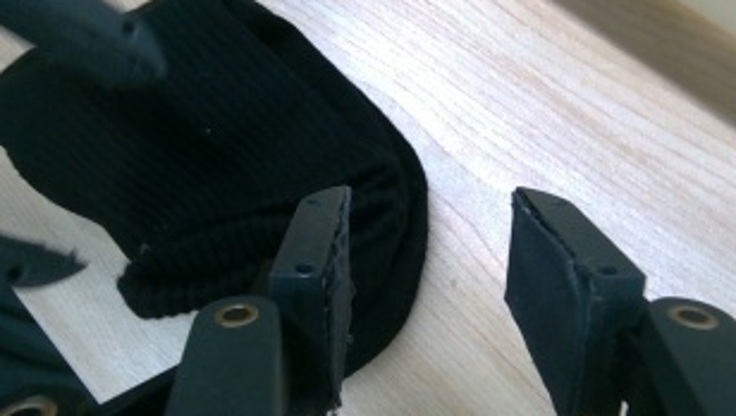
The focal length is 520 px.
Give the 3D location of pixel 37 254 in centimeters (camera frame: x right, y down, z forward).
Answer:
(-6.8, 1.0, 10.8)

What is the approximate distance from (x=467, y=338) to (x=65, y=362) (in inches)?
5.75

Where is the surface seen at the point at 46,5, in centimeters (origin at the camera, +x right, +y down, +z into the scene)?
(-6.4, -4.0, 10.4)

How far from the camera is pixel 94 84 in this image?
165mm

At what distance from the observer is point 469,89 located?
0.564 feet

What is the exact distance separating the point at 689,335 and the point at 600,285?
0.01 m

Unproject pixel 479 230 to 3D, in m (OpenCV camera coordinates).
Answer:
(0.035, 0.007, 0.163)

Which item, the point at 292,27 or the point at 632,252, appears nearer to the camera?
the point at 632,252

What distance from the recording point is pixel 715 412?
52mm

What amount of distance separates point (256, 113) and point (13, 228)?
110 millimetres

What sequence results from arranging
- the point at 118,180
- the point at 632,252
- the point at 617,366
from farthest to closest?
the point at 118,180
the point at 632,252
the point at 617,366

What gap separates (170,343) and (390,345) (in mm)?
75

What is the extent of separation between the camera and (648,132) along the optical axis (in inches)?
6.18

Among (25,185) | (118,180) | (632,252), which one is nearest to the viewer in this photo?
(632,252)

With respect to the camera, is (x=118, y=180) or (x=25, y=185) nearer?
(x=118, y=180)

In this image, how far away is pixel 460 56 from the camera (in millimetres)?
175

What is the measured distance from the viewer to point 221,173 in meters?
0.17

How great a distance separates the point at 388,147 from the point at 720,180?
10.0cm

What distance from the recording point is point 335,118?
0.548ft

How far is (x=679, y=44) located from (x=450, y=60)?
7.3 cm

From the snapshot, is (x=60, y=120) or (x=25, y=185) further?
(x=25, y=185)

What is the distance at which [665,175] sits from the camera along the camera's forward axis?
0.15 m

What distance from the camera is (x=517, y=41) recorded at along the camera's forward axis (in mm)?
171
